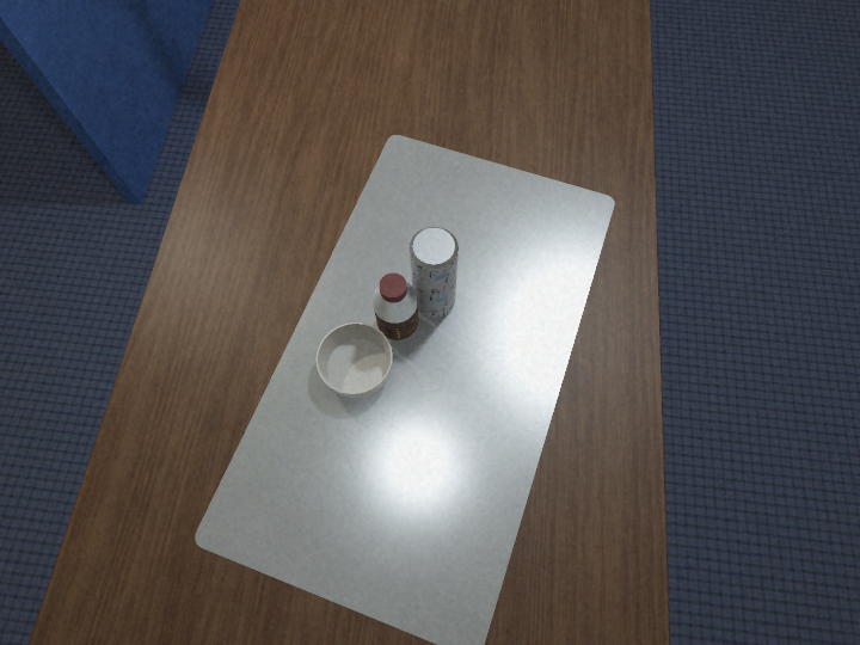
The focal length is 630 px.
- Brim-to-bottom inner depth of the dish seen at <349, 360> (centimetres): 3.3
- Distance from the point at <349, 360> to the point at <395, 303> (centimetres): 11.4
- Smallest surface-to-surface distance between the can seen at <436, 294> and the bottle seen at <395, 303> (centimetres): 0.5
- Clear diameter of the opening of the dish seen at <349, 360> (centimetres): 8.4
